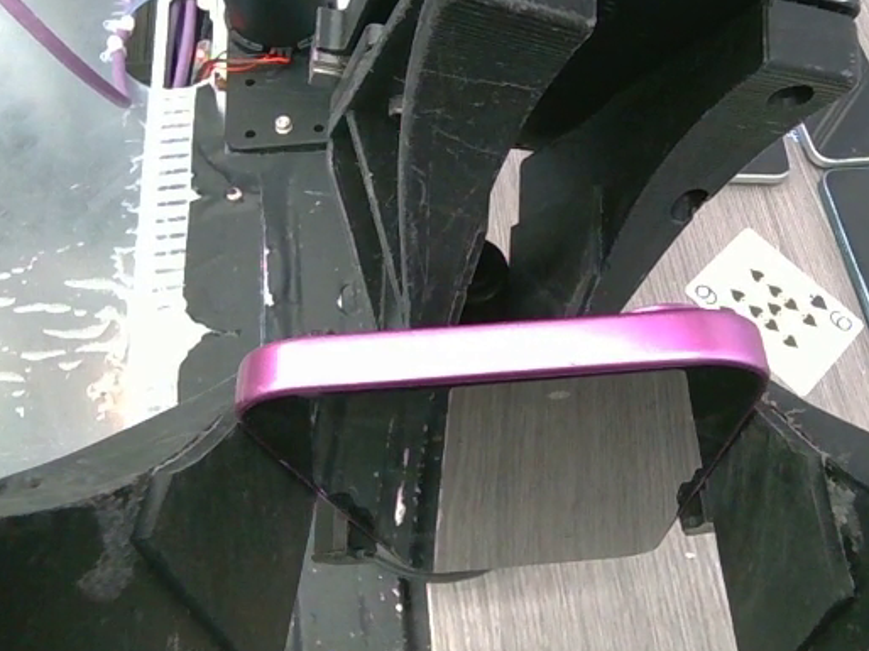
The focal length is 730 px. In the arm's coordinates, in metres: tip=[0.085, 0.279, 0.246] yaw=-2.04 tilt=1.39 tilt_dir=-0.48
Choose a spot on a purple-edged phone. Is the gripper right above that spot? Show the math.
Purple-edged phone: pixel (506, 443)
Going straight down, the gripper lands at: (481, 541)
Gap right in the picture ≈ -0.003 m
Gap up in the picture ≈ -0.029 m (as if seen from straight overhead; perspective puts the point's pixel above the landing spot)
Picture right, in the arm's axes = (cos(yaw), sin(yaw)) = (cos(-2.04), sin(-2.04)) = (-0.452, -0.892)
Picture up, in the arm's axes = (-sin(yaw), cos(yaw)) = (0.892, -0.452)
Move = gap right × picture right + gap up × picture up = -0.003 × (-0.452, -0.892) + (-0.029) × (0.892, -0.452) = (-0.025, 0.016) m
New position = tip + move = (0.085, 0.279) + (-0.025, 0.016) = (0.060, 0.295) m
Length of the move = √((-0.025)² + 0.016²) = 0.030 m
Lined up (within 0.02 m)? 0.030 ≥ 0.02, so no
